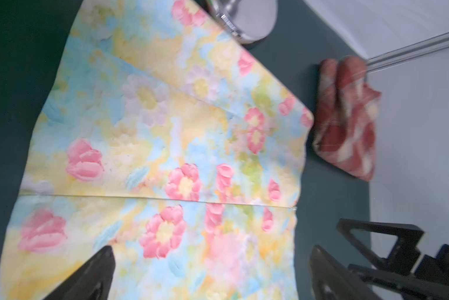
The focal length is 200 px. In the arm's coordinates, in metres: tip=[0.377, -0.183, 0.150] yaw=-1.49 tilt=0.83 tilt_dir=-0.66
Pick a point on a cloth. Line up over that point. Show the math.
Cloth: pixel (165, 162)
Spot straight below the gripper: (136, 214)
Gap right in the image ~ 0.028 m
Gap up in the image ~ 0.049 m
Image right, in the arm's axes = (cos(yaw), sin(yaw)) = (cos(-1.49), sin(-1.49)) = (0.081, -0.997)
Image up, in the arm's axes = (-sin(yaw), cos(yaw)) = (0.997, 0.081)
Move = gap right * image right + gap up * image up = 0.028 * (0.081, -0.997) + 0.049 * (0.997, 0.081) = (0.051, -0.024) m
Goal = tip + move = (0.377, -0.183) + (0.051, -0.024) = (0.428, -0.207) m
Length of the move = sqrt(0.051**2 + (-0.024)**2) = 0.056 m
Lined up to begin with (within 0.02 m)? 0.056 >= 0.02, so no
